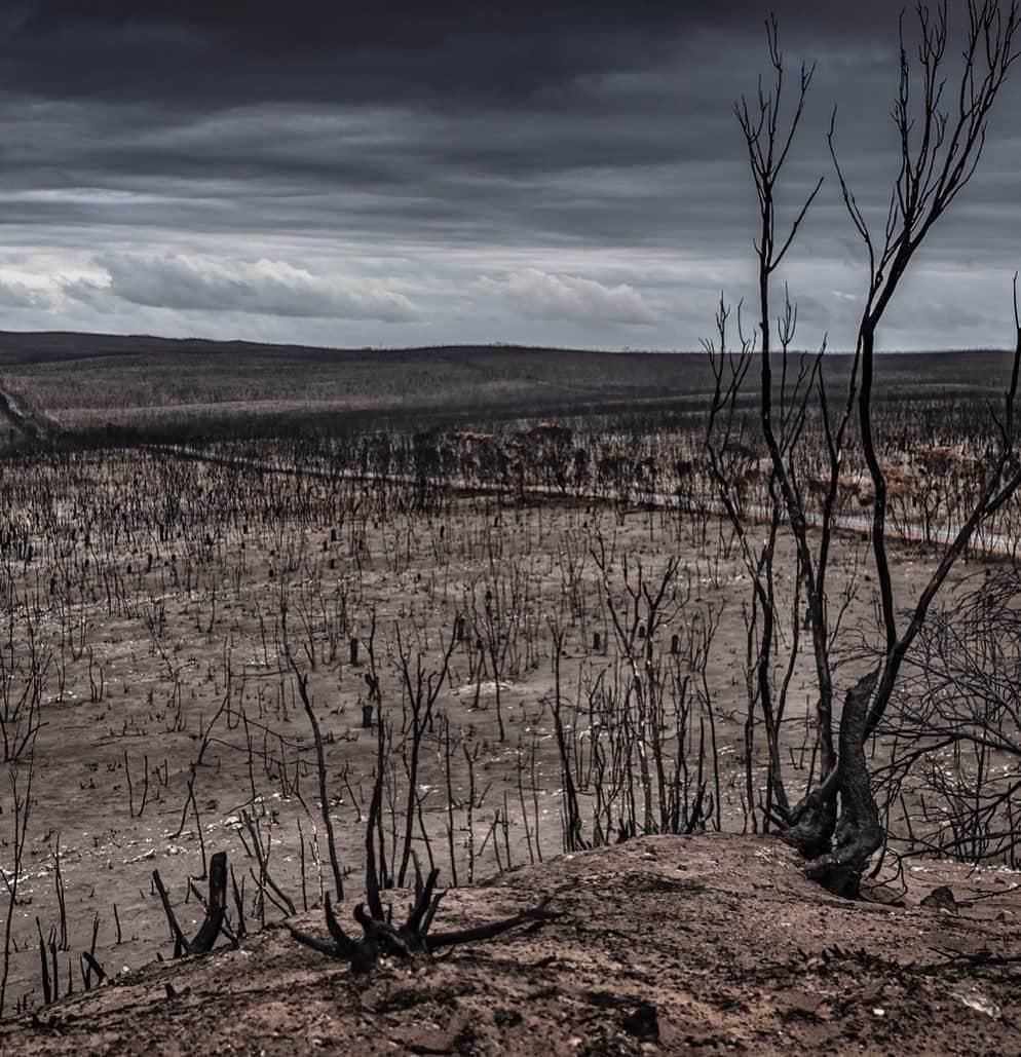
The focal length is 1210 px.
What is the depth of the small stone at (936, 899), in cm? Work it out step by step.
Edge pixels: (920, 902), (956, 902)
Physical size ≈ 13.9 cm
Apparent size = 956 − 920 = 36 px
Distance from the camera = focal length × physical size / apparent size = 1210 × 13.9 / 36 = 467.2 cm
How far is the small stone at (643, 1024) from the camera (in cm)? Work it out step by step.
Edge pixels: (643, 1002), (643, 1040)
Physical size ≈ 9.0 cm
Apparent size = 1040 − 1002 = 38 px
Distance from the camera = focal length × physical size / apparent size = 1210 × 9.0 / 38 = 286.6 cm
